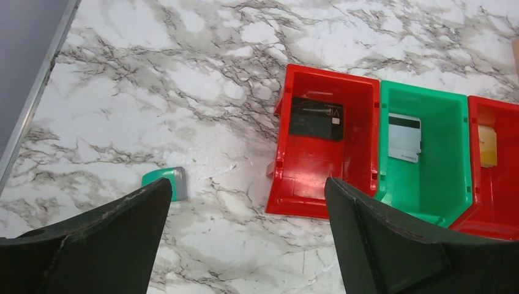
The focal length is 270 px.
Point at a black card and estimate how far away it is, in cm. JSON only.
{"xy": [316, 116], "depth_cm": 38.5}
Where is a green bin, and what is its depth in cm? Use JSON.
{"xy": [426, 187], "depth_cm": 37.5}
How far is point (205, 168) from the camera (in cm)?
35.9
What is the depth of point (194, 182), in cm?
35.4
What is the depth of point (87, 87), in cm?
36.0
